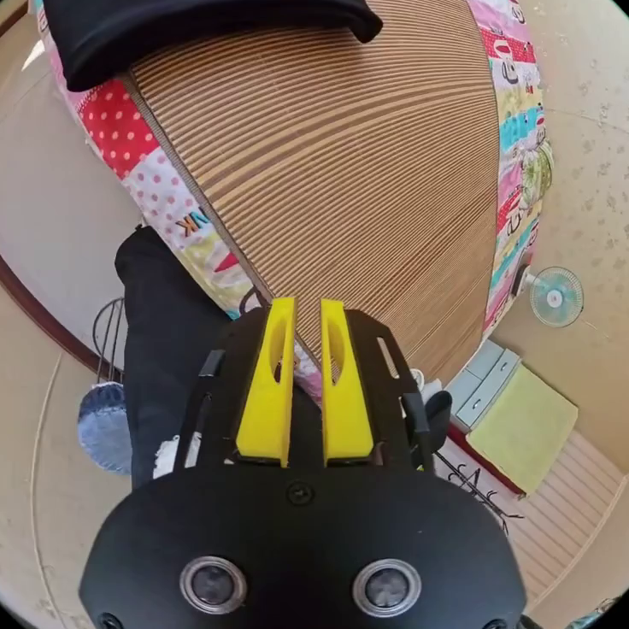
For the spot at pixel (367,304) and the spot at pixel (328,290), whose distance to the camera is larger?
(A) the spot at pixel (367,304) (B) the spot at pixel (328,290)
(A) the spot at pixel (367,304)
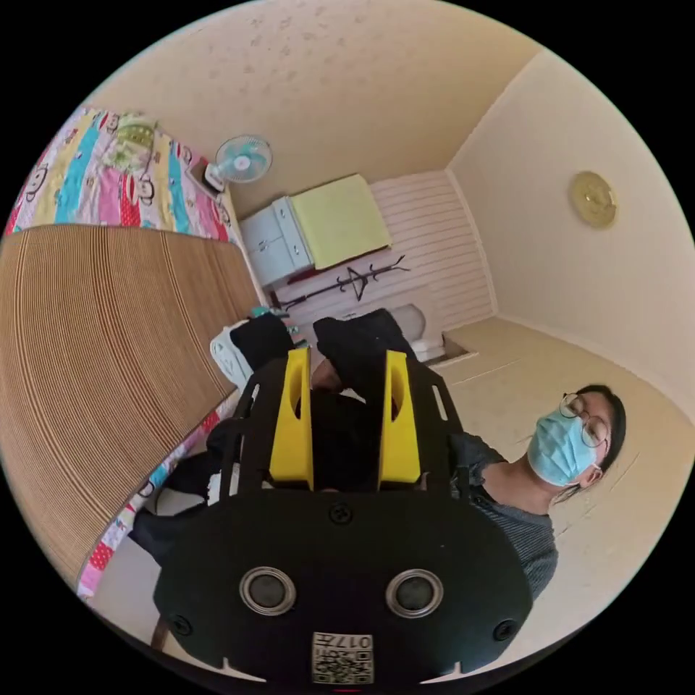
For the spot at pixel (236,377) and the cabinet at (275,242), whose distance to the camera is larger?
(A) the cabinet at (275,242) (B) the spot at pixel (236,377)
(A) the cabinet at (275,242)
